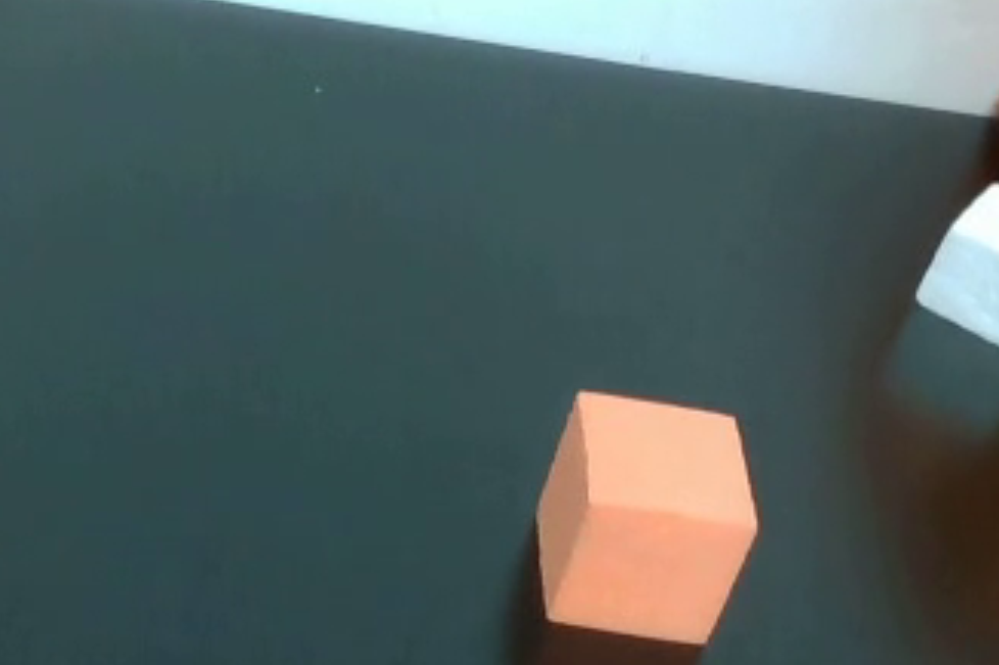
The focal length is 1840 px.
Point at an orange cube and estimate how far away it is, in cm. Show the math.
Location: (645, 507)
Edge pixels: (628, 631), (666, 404)
Apparent size = sqrt((666 - 628)^2 + (631 - 404)^2) = 230 px
Real size ≈ 5.1 cm
Depth = focal length * real size / apparent size = 1840 * 5.1 / 230 = 40.8 cm
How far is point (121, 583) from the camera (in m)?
0.393
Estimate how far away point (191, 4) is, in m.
0.600
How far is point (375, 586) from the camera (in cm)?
40.5
